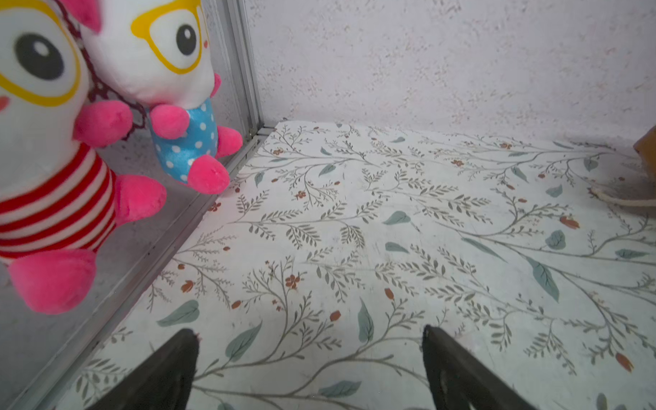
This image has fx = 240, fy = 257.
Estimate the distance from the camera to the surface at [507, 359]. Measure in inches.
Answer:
Approximately 6.7 in
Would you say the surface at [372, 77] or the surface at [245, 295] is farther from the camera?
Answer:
The surface at [372, 77]
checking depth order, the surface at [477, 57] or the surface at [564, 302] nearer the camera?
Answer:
The surface at [564, 302]
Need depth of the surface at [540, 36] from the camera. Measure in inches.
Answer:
Approximately 12.7 in
